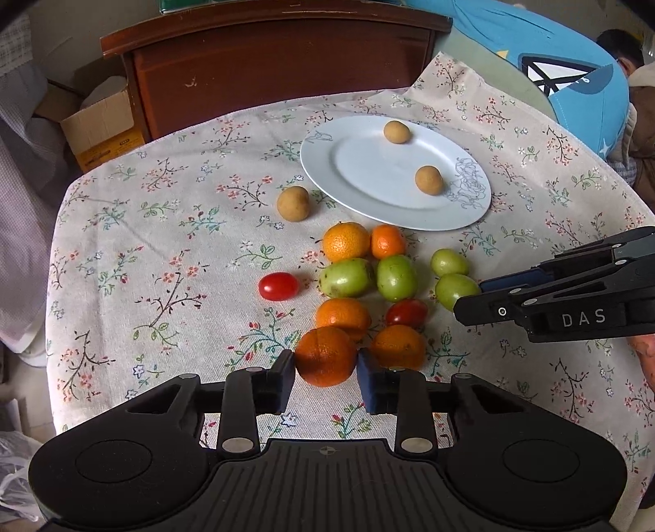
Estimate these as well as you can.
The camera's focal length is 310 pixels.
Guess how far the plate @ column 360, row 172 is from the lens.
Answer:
Roughly 29.1 cm from the viewpoint.
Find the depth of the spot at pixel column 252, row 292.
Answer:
I'd estimate 21.0 cm.
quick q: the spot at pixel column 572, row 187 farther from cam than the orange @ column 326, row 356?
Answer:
yes
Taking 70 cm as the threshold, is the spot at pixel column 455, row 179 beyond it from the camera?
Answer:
no
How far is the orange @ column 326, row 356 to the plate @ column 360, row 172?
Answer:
21.1 cm
